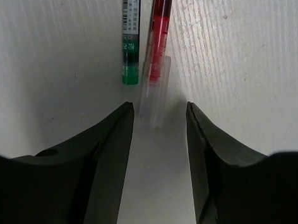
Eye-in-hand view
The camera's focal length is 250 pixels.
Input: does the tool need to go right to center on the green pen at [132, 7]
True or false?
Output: False.
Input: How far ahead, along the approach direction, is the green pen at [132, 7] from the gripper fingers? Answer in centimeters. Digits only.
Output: 3.5
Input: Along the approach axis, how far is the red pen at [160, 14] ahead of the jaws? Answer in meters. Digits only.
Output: 0.034
